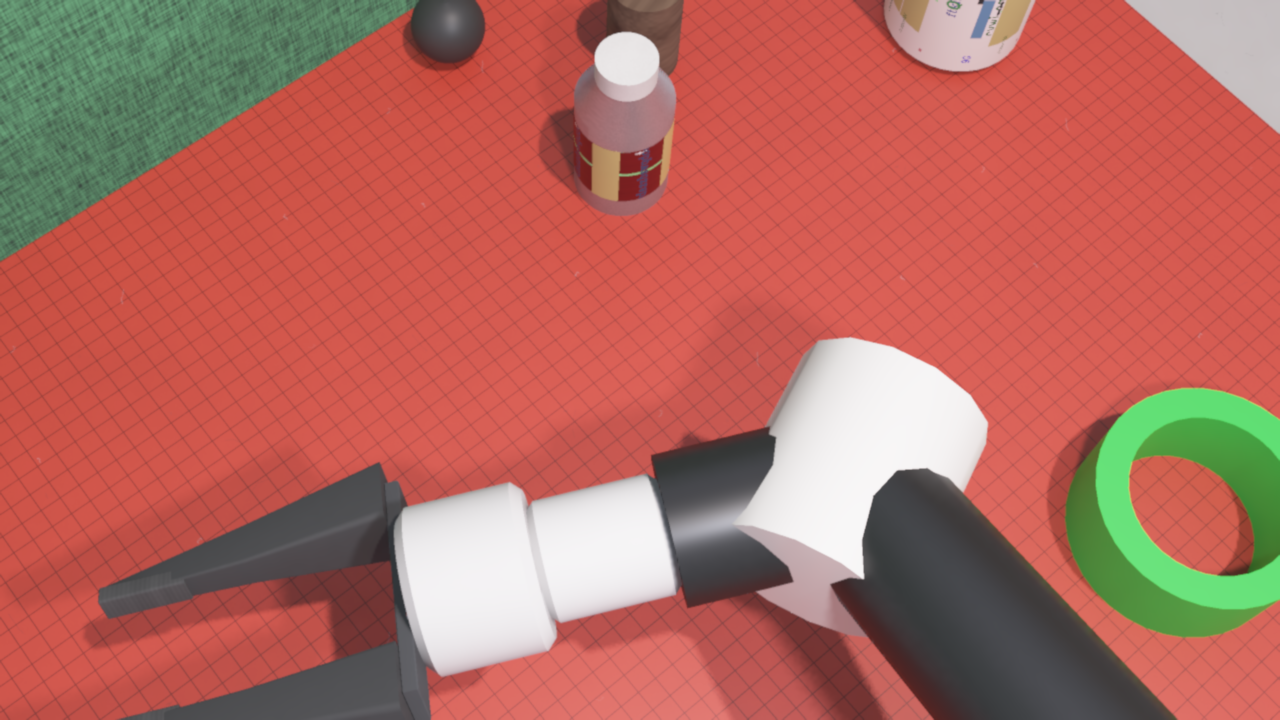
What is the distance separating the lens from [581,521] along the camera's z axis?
0.556 m

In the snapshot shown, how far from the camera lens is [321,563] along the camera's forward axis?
0.596m

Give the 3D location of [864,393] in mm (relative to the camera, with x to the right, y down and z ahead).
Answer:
(81, 12, 554)

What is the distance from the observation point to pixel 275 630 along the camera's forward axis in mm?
696

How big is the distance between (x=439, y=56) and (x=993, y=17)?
0.952 ft

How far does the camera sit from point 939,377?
0.559 m

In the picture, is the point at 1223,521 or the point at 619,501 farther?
the point at 1223,521

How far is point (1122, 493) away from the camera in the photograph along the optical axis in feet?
2.260

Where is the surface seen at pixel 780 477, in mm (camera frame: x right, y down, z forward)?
(50, 42, 546)

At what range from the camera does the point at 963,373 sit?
76.4 centimetres

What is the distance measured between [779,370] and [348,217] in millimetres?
234

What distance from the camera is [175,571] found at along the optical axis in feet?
1.938

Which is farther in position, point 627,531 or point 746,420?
point 746,420

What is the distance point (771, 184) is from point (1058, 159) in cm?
15.6

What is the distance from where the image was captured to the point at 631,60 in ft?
2.339

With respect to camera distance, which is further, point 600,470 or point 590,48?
point 590,48

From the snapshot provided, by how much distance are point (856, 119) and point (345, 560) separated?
0.386 meters
